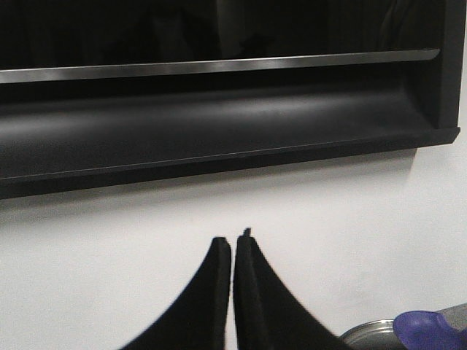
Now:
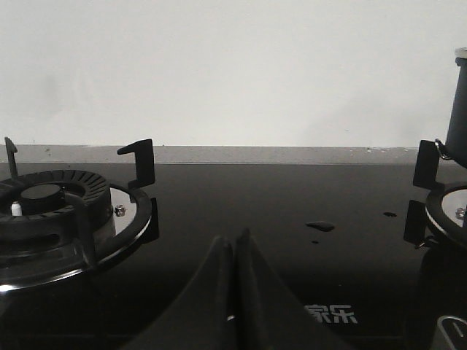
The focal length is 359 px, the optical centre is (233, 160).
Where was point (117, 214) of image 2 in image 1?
out of view
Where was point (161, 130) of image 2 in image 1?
out of view
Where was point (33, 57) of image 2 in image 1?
out of view
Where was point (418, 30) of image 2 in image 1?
[296, 240]
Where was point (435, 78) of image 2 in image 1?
[320, 277]
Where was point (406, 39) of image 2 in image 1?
[288, 250]
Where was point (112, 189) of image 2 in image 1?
out of view
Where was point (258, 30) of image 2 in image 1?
[143, 268]
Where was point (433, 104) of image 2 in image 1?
[324, 300]
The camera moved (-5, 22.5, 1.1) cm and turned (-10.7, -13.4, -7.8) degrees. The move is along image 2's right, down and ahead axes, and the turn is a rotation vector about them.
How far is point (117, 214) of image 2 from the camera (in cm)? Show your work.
Same point in image 1: out of view, so can't triangulate
Depth ~ 33.6 cm
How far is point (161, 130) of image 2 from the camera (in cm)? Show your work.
Same point in image 1: out of view, so can't triangulate
Depth ~ 55.8 cm
